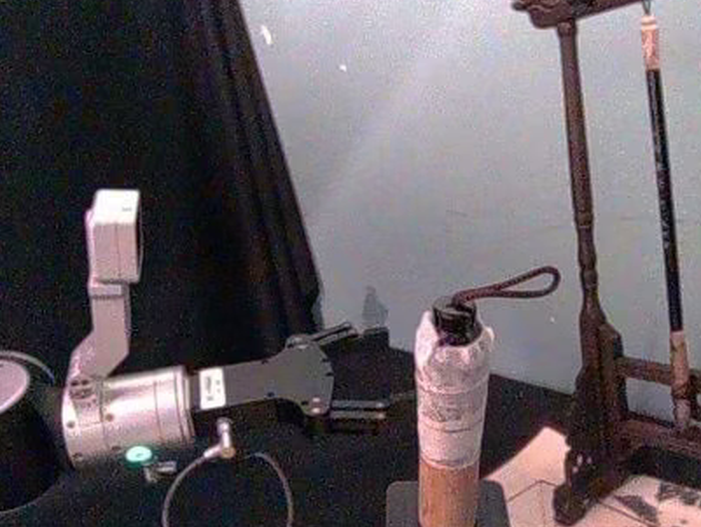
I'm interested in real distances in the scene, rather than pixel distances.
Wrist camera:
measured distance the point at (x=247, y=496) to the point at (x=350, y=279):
447 mm.
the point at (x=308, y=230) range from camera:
1074 mm.
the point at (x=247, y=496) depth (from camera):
608 mm.
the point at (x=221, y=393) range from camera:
470 mm.
